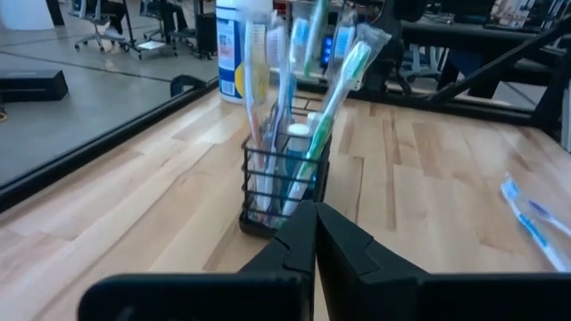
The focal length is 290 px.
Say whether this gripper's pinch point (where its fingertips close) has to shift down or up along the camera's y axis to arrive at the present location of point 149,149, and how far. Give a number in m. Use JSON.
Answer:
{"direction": "up", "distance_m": 0.040}

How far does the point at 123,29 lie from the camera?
155.69 inches

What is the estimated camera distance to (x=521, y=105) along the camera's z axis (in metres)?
0.681

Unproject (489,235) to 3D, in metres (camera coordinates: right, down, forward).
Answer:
(0.231, 0.083, 0.328)

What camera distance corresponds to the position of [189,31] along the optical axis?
14.372ft

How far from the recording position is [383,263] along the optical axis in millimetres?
62

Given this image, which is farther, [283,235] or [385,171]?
[385,171]

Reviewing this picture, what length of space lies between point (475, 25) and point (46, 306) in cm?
133.3

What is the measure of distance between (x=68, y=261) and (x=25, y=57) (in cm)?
484.4

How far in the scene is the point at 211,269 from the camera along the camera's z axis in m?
0.265

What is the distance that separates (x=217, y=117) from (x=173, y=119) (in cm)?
7.9

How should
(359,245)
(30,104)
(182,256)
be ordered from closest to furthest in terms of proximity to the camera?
(359,245), (182,256), (30,104)

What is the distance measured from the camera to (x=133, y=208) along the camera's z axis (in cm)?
32.4

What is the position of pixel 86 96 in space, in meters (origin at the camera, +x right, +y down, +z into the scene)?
(-1.959, -0.651, 2.787)

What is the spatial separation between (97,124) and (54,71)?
0.971m

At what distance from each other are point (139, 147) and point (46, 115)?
2.667 metres

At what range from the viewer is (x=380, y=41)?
23.5cm

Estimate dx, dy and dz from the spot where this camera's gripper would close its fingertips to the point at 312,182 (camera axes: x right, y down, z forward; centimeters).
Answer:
(1.3, -0.2, 15.9)

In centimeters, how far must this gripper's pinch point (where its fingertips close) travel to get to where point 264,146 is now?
16.7

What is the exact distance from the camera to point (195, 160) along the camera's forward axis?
41.9 cm

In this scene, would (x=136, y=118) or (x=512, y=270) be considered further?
(x=136, y=118)

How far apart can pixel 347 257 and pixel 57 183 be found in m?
0.408

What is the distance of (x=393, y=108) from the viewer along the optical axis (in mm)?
665

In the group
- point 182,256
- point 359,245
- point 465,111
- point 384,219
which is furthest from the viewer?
point 465,111

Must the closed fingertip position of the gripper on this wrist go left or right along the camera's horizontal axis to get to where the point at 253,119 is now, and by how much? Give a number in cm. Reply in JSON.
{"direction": "left", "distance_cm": 4.1}

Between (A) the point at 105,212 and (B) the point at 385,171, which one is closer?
(A) the point at 105,212

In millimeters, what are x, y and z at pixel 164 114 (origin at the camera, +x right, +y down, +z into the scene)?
(-230, -91, 536)
